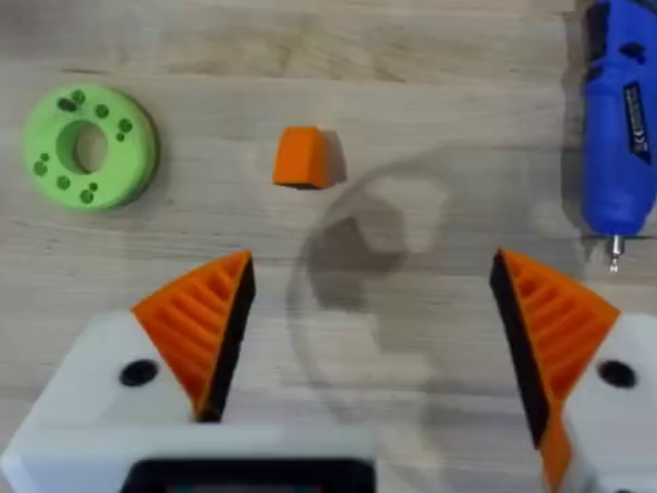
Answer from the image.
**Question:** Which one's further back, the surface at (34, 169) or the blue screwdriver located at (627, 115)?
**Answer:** The surface at (34, 169) is more distant.

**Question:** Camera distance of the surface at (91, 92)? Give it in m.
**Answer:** The depth is 0.359 m.

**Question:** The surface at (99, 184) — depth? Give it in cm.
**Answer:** Somewhere near 36.4 cm.

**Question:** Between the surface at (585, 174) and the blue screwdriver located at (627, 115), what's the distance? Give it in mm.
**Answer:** Best guess: 44 mm.

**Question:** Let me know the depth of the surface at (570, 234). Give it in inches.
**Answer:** Somewhere near 13.8 in.

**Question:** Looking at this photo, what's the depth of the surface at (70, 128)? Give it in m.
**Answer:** Roughly 0.368 m.

